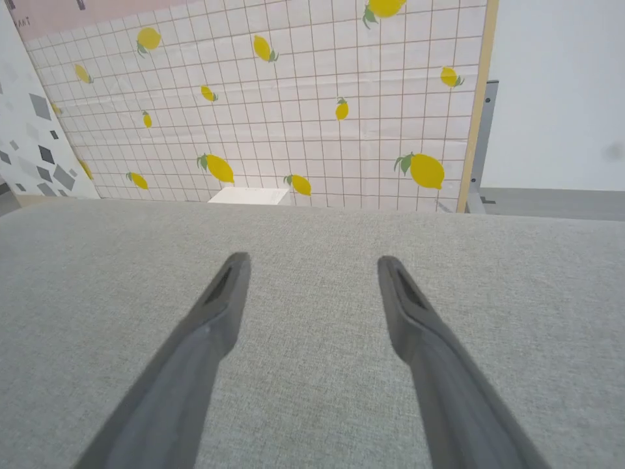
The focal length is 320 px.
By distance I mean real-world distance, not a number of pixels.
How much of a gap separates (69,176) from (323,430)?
1413 mm

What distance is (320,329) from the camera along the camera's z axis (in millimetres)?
213

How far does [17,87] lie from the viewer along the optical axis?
1.00 meters

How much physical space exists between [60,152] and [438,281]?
1373mm

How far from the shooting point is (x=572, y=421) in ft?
0.50

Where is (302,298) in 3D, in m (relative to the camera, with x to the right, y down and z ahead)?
(-0.007, 0.047, 0.240)

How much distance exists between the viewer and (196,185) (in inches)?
40.65

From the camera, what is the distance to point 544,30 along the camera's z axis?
2.364 feet

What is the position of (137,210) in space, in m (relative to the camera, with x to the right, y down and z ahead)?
(-0.233, -0.032, 0.422)

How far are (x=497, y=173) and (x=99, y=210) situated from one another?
3.168ft

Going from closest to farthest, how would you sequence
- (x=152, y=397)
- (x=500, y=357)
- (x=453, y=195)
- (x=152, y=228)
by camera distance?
(x=152, y=397), (x=500, y=357), (x=152, y=228), (x=453, y=195)

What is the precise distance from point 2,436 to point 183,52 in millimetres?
868

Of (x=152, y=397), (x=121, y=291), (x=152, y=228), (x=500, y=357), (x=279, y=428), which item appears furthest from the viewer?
(x=152, y=228)

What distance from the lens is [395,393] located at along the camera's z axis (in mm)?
172

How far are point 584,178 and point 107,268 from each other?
1101mm

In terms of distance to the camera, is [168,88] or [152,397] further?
[168,88]

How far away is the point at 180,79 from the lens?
843mm

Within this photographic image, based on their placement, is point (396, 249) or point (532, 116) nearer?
point (396, 249)

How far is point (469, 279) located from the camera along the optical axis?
241 mm

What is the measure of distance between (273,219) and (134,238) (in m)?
0.15

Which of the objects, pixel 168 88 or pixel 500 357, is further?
pixel 168 88

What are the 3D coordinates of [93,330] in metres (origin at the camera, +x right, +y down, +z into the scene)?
(-0.162, 0.071, 0.231)

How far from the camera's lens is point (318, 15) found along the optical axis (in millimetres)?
680
